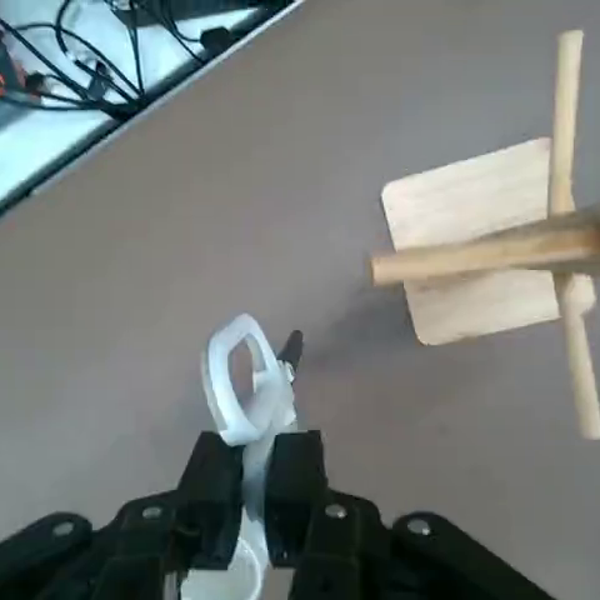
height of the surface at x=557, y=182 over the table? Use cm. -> 22.6 centimeters
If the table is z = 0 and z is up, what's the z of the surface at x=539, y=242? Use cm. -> 31.6 centimeters
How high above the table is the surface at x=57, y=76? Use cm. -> 0.0 centimeters
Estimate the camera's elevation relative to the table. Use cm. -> 48.1 centimeters
